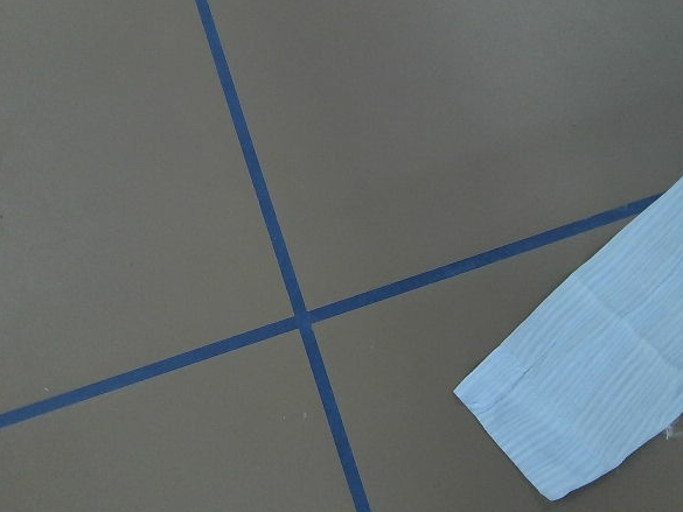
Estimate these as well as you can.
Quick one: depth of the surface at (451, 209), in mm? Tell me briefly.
It's roughly 434 millimeters from the lens.

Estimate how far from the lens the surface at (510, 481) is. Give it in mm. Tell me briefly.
It's roughly 391 millimeters from the lens.

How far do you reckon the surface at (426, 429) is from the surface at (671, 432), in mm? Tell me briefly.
Around 177 millimeters.

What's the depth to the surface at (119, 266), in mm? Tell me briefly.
Its depth is about 432 millimeters.

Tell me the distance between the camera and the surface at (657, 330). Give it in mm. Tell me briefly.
Maybe 407 millimeters.

